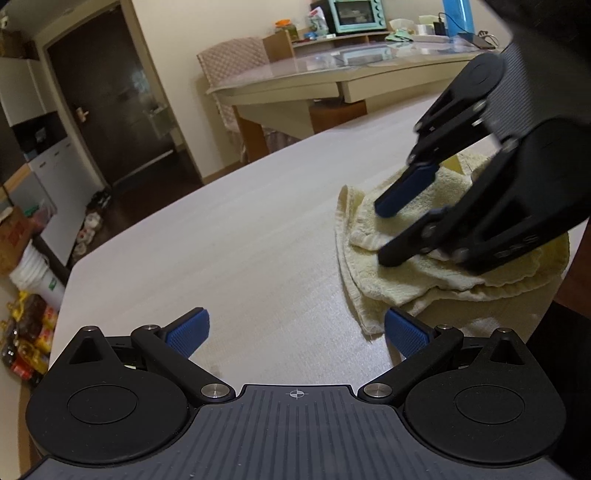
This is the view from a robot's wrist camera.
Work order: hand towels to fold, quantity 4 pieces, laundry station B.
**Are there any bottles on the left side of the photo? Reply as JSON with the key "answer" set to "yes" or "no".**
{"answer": "yes"}

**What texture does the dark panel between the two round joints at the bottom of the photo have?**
It is ridged with parallel lines.

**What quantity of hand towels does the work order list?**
4 pieces

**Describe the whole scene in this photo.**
A black gripper with blue fingertips is in front of a pale tabletop, where another black gripper is over a crumpled light yellow cloth. Behind it is a room with a second table, a patterned chair and a dark door.

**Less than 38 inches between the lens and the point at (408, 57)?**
yep

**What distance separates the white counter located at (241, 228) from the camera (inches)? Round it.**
11

